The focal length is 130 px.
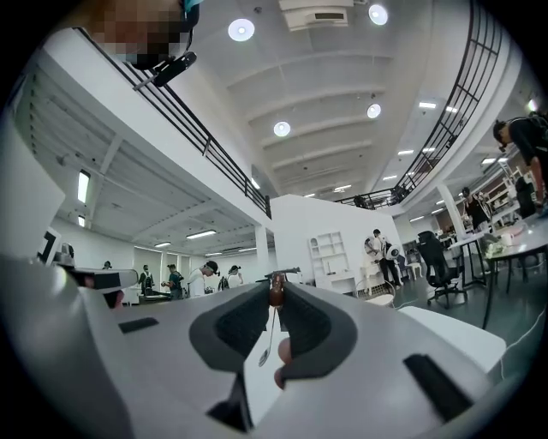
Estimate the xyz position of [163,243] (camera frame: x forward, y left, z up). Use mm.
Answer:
(4178, 4555, -961)

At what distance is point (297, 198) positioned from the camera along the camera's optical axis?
4.77 m

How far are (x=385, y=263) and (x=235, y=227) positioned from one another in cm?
469.1

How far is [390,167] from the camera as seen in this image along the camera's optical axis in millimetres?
6368

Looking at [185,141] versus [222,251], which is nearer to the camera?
[185,141]

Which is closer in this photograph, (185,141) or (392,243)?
(185,141)

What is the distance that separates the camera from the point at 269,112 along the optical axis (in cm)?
422.6

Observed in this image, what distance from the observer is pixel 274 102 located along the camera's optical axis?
386.0 centimetres

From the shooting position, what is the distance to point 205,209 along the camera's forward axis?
2628 millimetres

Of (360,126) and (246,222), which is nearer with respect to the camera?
(246,222)

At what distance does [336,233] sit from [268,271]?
2.37 meters

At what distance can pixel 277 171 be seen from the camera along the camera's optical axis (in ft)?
24.49

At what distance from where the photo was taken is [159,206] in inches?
96.67

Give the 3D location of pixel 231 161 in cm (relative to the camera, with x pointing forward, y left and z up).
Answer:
(306.6, 115.4, 147.6)

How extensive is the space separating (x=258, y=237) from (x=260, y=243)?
200 mm

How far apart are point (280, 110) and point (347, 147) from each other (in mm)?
4155

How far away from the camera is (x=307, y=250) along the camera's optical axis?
395.4cm
